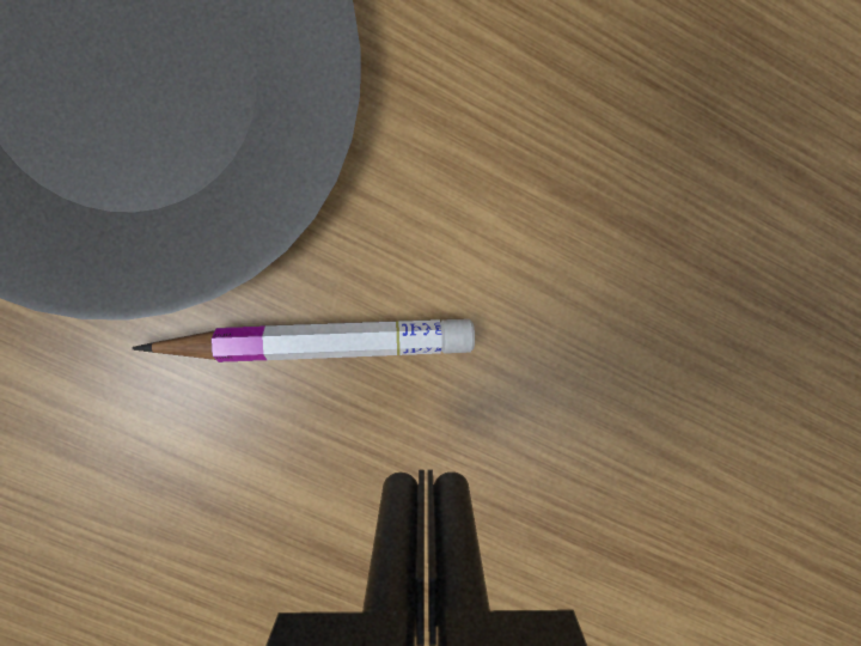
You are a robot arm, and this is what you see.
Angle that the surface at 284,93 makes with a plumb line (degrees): 62°
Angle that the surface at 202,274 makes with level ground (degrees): 18°
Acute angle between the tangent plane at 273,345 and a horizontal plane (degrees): 0°
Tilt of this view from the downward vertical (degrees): 7°
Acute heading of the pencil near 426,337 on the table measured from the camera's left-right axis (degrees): 2°
